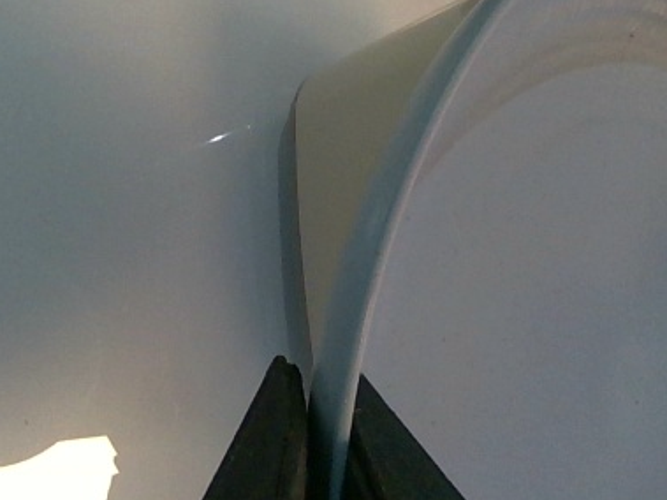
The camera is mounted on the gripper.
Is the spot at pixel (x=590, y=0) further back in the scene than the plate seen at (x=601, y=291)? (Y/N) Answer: N
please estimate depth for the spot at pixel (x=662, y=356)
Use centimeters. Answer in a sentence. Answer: The distance between the lens and the spot at pixel (x=662, y=356) is 17.6 cm.
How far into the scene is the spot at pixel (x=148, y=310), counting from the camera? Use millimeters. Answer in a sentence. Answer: The depth of the spot at pixel (x=148, y=310) is 378 mm.
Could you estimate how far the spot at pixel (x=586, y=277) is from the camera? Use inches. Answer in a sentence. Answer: Relative to the camera, the spot at pixel (x=586, y=277) sits at a depth of 6.1 in.
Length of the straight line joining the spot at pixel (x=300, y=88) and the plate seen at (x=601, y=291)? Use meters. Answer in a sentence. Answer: The actual distance between the spot at pixel (x=300, y=88) and the plate seen at (x=601, y=291) is close to 0.336 m.
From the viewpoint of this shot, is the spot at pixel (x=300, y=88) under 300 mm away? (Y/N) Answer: N
